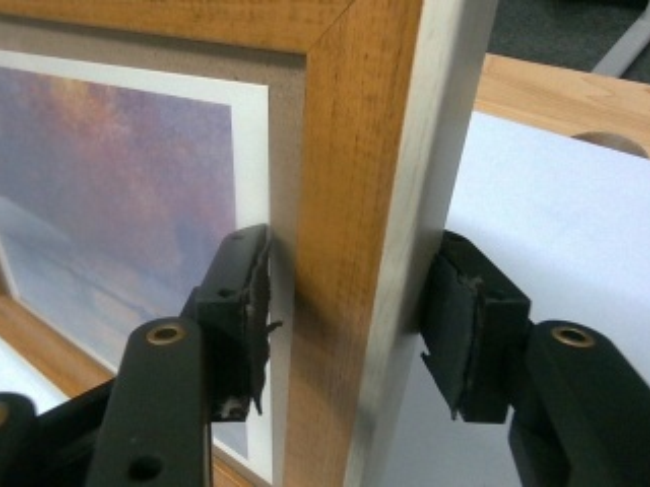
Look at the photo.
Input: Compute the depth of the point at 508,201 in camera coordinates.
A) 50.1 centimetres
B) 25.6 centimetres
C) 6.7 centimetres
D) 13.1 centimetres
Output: B)
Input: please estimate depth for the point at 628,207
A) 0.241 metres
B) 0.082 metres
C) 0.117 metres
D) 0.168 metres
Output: A)
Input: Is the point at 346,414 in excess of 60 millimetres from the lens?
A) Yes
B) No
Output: A)
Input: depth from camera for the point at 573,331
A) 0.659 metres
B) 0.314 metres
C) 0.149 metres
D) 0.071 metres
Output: D)
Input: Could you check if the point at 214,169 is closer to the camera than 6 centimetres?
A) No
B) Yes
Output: A)
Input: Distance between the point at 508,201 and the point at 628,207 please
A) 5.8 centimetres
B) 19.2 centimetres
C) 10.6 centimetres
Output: A)
